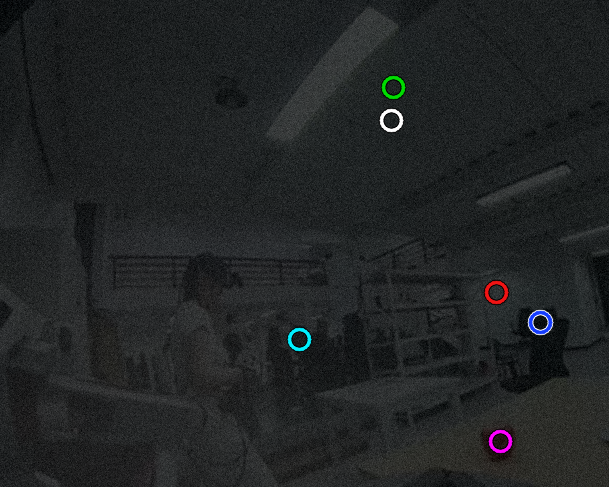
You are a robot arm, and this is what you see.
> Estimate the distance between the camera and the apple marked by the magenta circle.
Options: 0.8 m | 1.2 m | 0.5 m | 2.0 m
0.5 m
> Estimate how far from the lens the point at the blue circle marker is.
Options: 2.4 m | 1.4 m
2.4 m
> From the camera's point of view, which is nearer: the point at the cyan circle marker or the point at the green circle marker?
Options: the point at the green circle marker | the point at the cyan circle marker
the point at the green circle marker
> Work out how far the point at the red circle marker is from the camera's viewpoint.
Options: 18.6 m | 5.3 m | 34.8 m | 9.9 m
5.3 m
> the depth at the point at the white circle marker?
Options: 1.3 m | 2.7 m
2.7 m
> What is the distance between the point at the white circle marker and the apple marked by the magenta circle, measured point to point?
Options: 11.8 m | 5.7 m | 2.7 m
2.7 m
